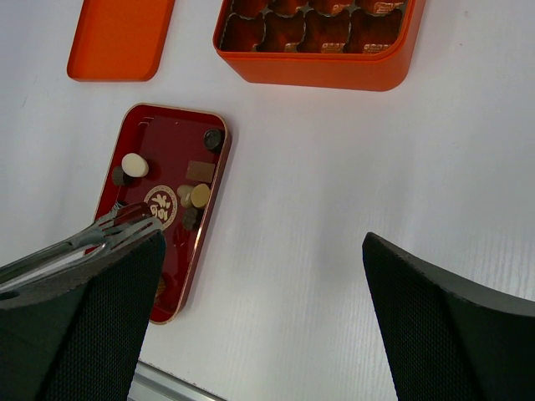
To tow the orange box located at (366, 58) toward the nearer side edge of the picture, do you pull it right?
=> yes
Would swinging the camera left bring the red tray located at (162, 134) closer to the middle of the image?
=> yes
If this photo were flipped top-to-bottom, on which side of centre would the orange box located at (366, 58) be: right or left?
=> right
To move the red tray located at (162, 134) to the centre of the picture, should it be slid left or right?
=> right
